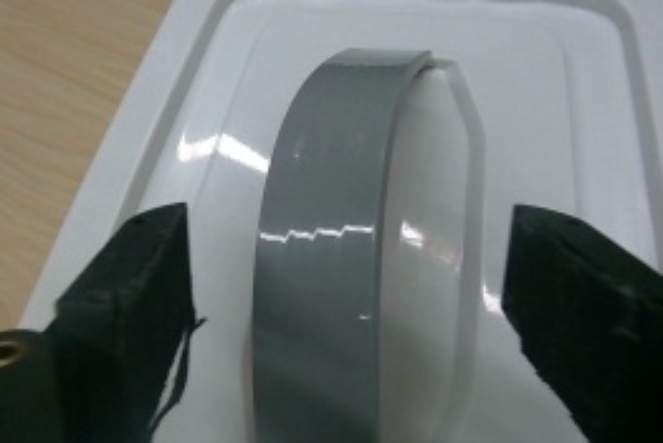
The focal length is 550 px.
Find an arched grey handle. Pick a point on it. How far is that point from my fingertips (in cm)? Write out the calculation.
Where the fingertips would meet: at (343, 236), depth ≈ 11.2 cm
Arched grey handle: at (335, 218), depth ≈ 10.8 cm
Ahead = object depth - fingertip depth = 10.8 - 11.2 = -0.4 cm
Right of the fingertips ≈ -0.2 cm
Down from the fingertips ≈ -0.4 cm
Total distance = √(ahead² + right² + down²) = √((-0.4)² + (-0.2)² + (-0.4)²) = 0.6 cm
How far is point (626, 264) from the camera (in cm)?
7.3
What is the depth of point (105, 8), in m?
0.407
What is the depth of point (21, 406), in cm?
5.6
